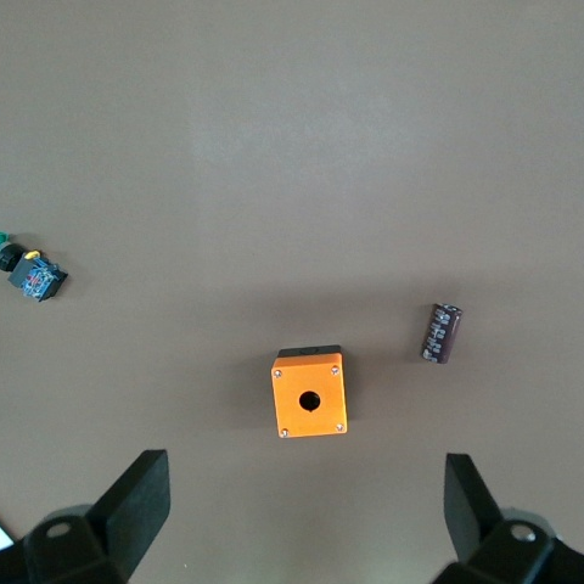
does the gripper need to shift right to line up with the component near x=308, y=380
no
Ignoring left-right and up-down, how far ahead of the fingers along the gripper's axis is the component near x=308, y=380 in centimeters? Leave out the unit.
31.2
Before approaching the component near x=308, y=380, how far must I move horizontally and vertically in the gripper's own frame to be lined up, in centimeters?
2.1 to the left, 6.5 down
